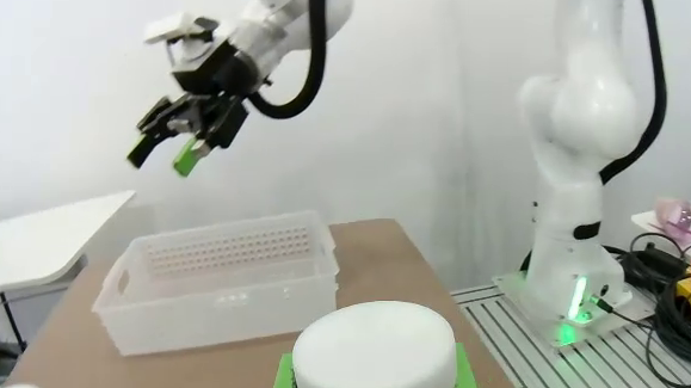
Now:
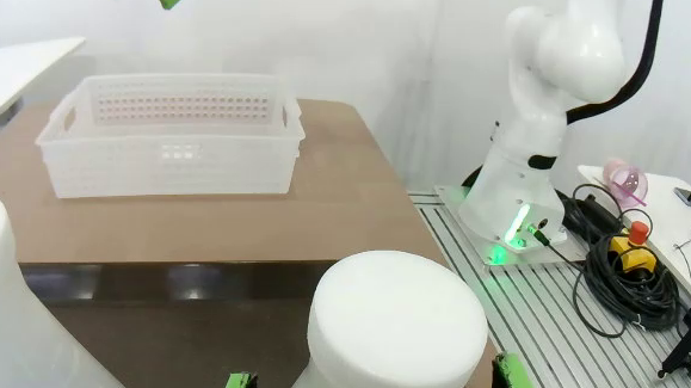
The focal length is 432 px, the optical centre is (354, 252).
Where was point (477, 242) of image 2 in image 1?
[543, 327]
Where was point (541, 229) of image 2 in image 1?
[603, 297]
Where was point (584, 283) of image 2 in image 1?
[656, 338]
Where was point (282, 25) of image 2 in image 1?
[319, 148]
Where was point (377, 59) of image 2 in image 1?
[417, 159]
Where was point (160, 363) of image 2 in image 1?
out of view
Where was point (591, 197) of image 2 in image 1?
[650, 245]
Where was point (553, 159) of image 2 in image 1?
[597, 225]
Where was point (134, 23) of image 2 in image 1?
hidden
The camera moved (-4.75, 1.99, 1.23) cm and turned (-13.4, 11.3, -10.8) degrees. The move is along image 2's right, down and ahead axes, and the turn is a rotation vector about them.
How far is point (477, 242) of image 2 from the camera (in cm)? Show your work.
Same point in image 1: (543, 327)
Lens distortion: too large to triangulate
Estimated depth ≈ 70.1 cm
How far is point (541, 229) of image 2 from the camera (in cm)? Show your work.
Same point in image 1: (603, 297)
Lens distortion: too large to triangulate
Estimated depth ≈ 70.0 cm
